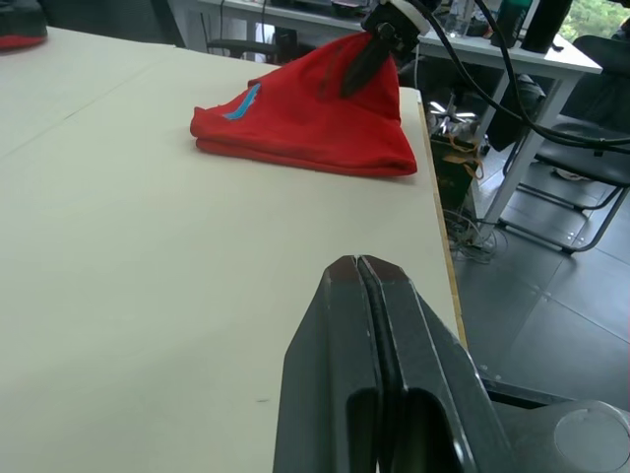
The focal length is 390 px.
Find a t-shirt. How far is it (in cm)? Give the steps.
Location: (305, 118)
Edges: (195, 143), (399, 100)
Apparent span = sqrt((399 - 195)**2 + (143 - 100)**2) = 208 px
Physical span ~ 22.8 cm
Depth = focal length * physical span / apparent span = 390 * 22.8 / 208 = 42.8 cm
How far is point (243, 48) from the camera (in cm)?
111.0
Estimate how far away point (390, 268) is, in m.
0.083
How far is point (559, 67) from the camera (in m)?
1.021
